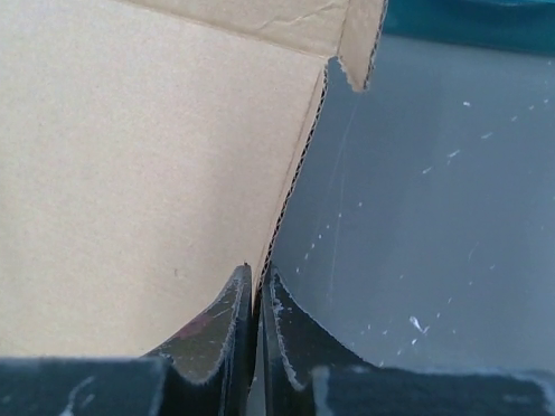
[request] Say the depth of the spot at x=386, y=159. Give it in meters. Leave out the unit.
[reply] 0.316
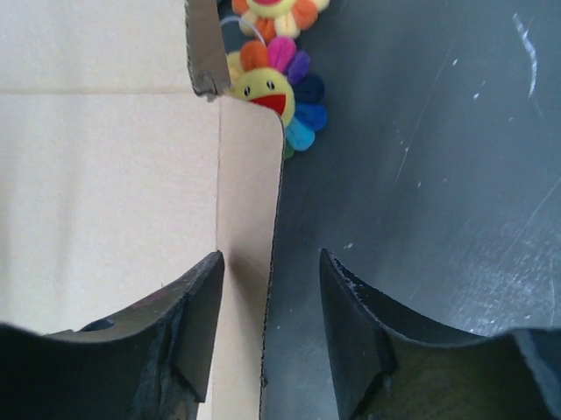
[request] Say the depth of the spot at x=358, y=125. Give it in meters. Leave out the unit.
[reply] 0.202
